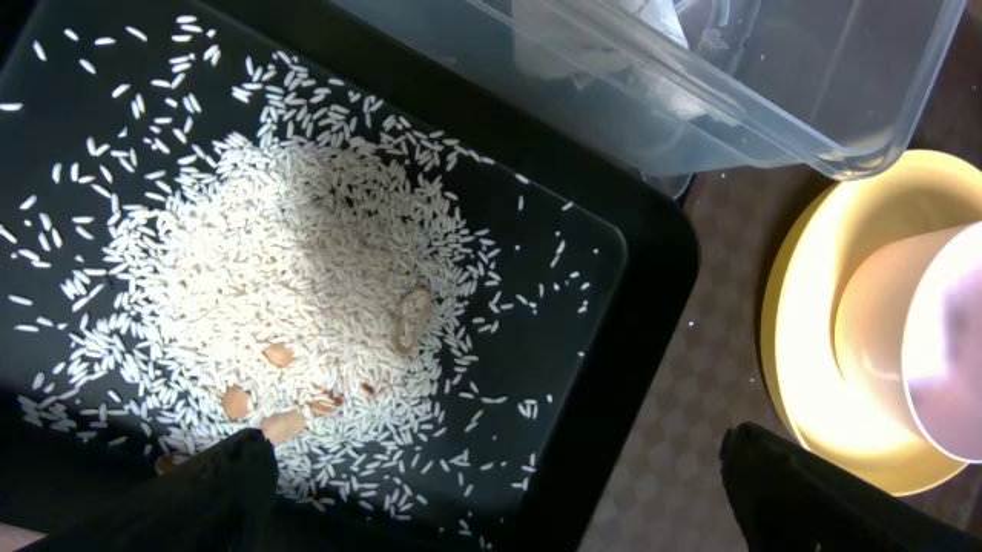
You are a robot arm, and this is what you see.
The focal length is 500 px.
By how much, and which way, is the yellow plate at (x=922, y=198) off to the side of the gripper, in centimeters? 23.9 cm to the right.
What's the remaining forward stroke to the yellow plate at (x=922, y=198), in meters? 0.196 m.
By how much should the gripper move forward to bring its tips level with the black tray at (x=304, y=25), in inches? 5.2 in.
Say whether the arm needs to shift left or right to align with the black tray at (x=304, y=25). Left.
